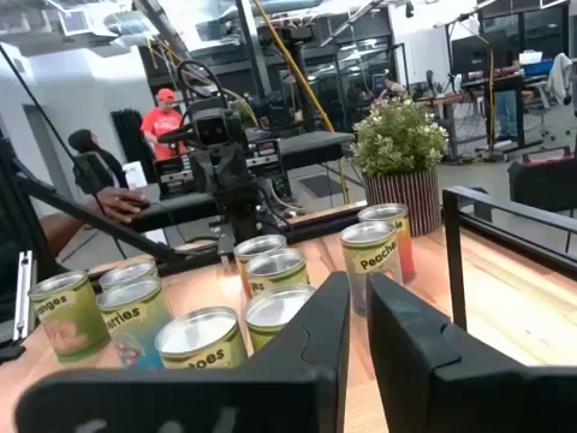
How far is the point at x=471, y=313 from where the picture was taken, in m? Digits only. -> 0.42
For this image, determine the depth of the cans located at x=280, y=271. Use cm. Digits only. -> 41
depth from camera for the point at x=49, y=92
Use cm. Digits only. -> 457
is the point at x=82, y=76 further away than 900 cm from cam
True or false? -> False.
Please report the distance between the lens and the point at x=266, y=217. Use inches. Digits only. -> 34
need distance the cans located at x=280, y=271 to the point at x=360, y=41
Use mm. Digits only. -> 5060
